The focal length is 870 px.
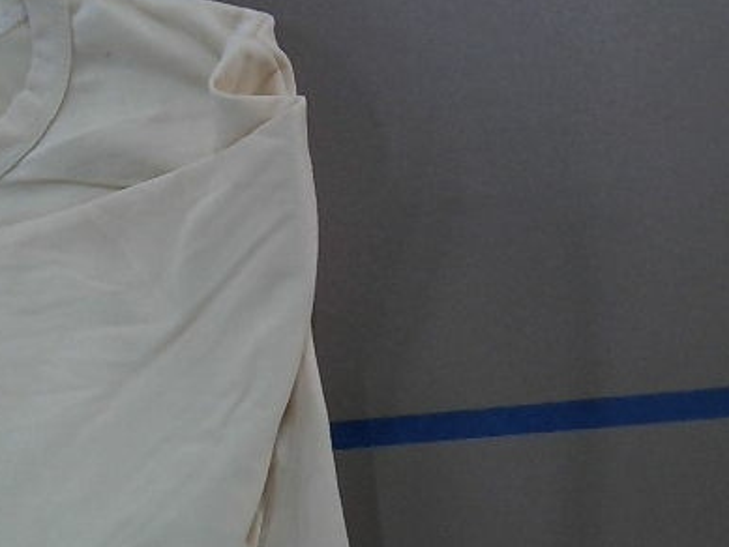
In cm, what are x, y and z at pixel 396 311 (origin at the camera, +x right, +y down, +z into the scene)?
(1.1, 1.4, 31.0)

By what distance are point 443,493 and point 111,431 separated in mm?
119

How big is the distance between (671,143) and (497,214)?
6.5cm

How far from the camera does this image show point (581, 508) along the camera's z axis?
0.984ft

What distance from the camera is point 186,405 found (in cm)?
30.5

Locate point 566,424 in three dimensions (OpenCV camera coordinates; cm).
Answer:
(6.9, 5.2, 30.3)

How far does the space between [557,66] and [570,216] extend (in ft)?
0.18

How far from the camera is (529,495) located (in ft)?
0.99

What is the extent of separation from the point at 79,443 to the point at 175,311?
5.9cm

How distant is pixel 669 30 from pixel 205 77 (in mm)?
169

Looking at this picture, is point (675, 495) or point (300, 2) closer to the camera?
point (675, 495)

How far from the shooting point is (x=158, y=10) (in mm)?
322

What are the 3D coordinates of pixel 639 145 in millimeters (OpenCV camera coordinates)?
(96, -45, 308)

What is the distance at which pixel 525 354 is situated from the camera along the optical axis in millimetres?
306

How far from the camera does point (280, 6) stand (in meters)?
0.32

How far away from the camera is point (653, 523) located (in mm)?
297

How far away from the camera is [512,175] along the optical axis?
1.021 feet

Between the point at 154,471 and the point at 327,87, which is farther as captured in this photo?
the point at 327,87

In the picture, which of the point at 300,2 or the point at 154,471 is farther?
the point at 300,2

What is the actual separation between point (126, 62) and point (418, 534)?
20.4 cm

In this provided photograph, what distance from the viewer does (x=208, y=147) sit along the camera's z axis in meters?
0.32
